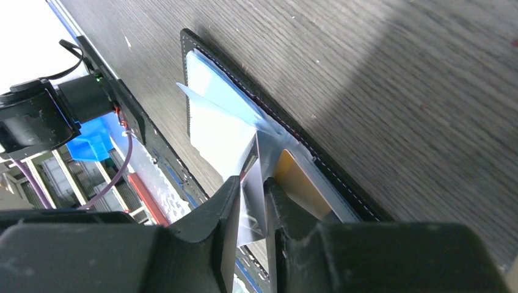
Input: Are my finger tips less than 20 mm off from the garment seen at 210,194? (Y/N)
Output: This photo doesn't show any garment.
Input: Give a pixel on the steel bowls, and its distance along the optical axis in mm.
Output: The camera can't see the steel bowls from here.
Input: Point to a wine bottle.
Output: This photo doesn't show any wine bottle.
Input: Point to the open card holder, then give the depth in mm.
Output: 296,133, 120 mm
